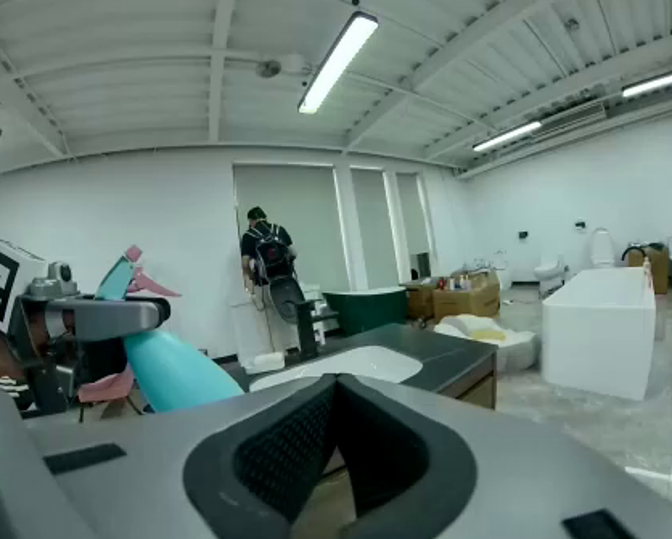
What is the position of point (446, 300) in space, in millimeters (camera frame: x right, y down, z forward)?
(1448, 413, 3042)

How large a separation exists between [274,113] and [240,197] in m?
1.148

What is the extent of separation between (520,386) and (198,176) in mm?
3837

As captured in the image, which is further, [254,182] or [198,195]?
[254,182]

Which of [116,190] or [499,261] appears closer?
[116,190]

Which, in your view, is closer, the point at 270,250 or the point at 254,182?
the point at 270,250

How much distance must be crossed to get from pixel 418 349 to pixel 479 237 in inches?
203.01

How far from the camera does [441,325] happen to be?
2.126 metres

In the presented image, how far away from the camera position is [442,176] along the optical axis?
15.458 feet

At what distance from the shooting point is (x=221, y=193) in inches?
110.33

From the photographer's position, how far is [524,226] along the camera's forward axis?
3973 mm

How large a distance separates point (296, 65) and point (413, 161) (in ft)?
11.447

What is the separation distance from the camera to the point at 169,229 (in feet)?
8.199

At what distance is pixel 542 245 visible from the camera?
3.744m

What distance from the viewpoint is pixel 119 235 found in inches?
86.95

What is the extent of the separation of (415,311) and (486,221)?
9.525 ft

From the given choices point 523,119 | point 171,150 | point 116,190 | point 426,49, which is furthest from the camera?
point 523,119

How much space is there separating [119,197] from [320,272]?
2768mm

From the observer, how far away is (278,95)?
226.6 centimetres

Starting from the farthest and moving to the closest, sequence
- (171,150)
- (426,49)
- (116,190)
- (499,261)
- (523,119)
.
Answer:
(499,261), (523,119), (171,150), (116,190), (426,49)

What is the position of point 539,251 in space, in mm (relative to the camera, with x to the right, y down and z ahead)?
(3857, -289, 3817)

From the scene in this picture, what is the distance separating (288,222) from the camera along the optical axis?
129.54 inches

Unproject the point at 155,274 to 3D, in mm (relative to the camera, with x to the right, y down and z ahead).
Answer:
(-2055, 77, 2402)
